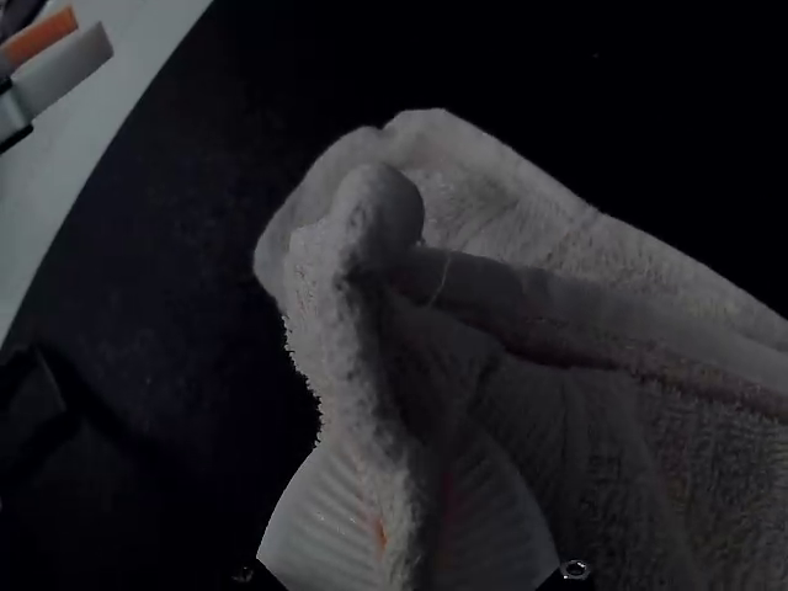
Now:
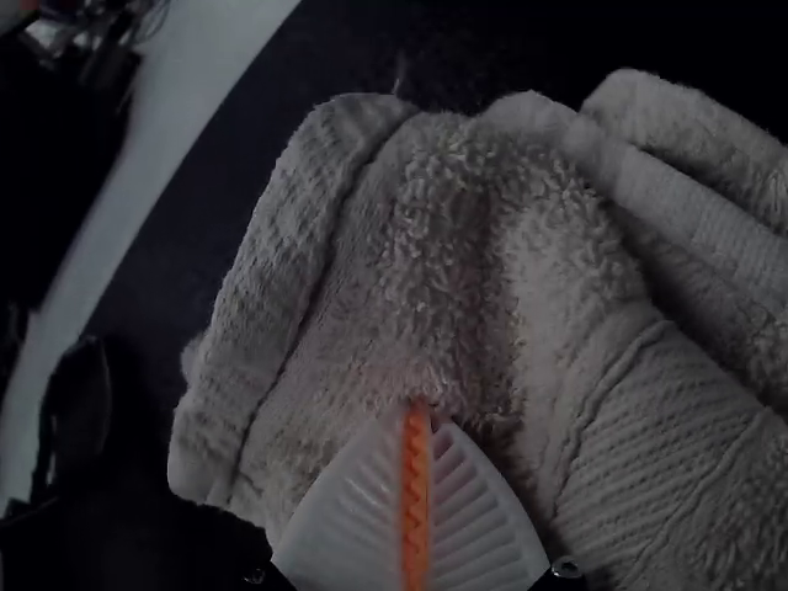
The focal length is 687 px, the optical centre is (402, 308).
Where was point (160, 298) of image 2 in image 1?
[77, 306]
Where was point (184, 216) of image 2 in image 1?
[85, 243]
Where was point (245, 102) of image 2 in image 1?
[126, 152]
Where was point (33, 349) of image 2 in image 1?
out of view
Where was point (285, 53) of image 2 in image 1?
[156, 112]
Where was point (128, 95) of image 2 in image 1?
out of view
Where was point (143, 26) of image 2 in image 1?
out of view
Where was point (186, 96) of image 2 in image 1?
[55, 154]
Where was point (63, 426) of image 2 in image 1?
out of view
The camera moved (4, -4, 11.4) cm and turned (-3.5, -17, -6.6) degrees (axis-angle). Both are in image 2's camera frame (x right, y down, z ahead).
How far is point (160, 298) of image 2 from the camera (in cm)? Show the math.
Match in image 1: (77, 306)
Lens distortion: too large to triangulate
Depth by eye: about 33.5 cm
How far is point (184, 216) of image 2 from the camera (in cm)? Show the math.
Match in image 1: (85, 243)
Lens distortion: too large to triangulate
Depth by eye: about 35.3 cm
